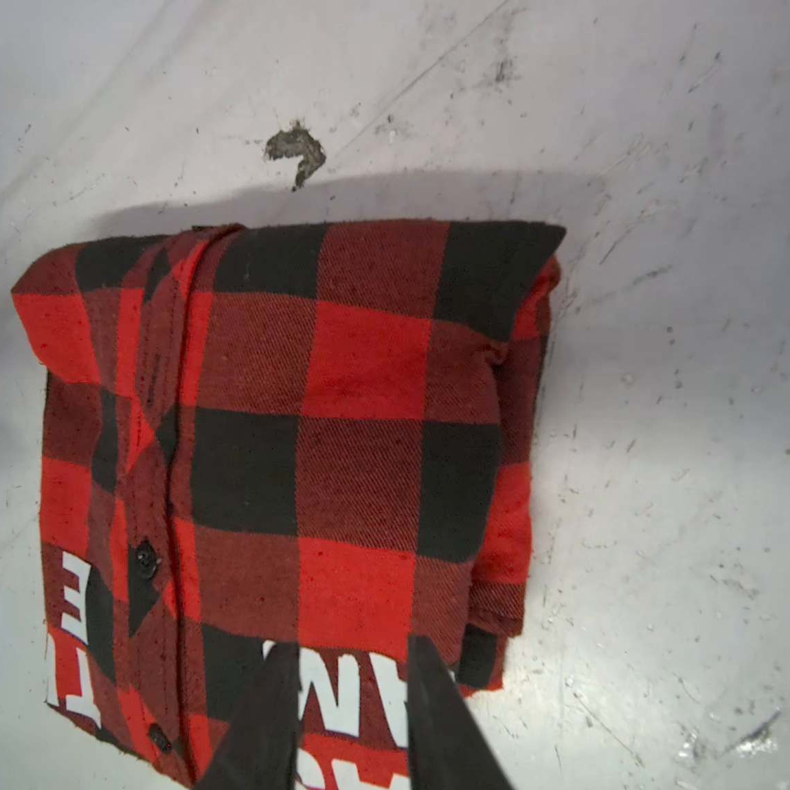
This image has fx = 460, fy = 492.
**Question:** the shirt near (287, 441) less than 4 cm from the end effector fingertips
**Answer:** no

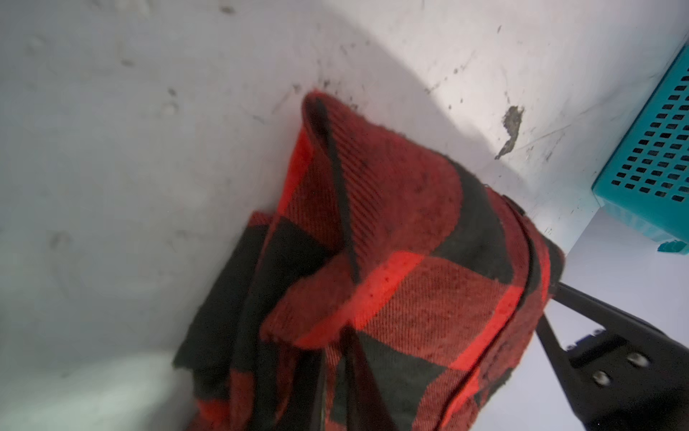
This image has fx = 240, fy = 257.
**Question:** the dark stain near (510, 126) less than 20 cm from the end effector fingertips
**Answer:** yes

